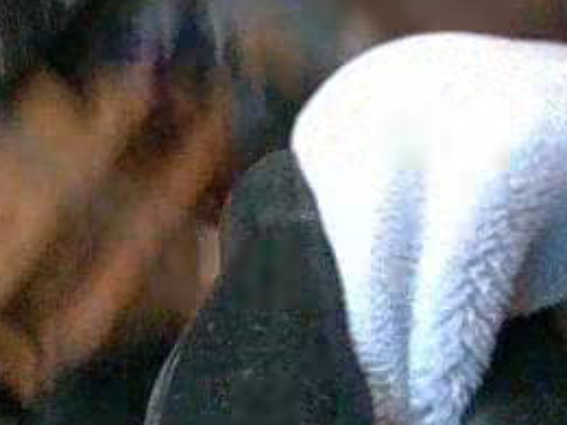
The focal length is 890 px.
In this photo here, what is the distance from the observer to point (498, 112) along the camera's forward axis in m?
0.07

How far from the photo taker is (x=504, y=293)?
65mm

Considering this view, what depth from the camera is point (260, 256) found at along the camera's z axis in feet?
0.23

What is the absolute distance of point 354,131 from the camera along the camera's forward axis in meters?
0.08

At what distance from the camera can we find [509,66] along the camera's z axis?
0.07 metres

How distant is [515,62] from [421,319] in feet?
0.08

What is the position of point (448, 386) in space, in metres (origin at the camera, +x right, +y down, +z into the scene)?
(0.012, 0.012, 0.064)

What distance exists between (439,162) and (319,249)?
0.038ft

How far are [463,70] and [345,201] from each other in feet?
0.05

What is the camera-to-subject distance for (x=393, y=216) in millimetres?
67

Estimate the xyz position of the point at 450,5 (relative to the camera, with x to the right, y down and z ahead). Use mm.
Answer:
(96, -119, 496)

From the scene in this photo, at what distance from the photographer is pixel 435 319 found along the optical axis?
0.210 ft

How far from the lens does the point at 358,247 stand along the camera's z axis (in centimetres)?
6.7

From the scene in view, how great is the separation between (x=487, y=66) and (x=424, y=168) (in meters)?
0.01

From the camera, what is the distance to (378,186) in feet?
0.23

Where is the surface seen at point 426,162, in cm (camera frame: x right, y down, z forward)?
(1.1, -0.4, 6.9)
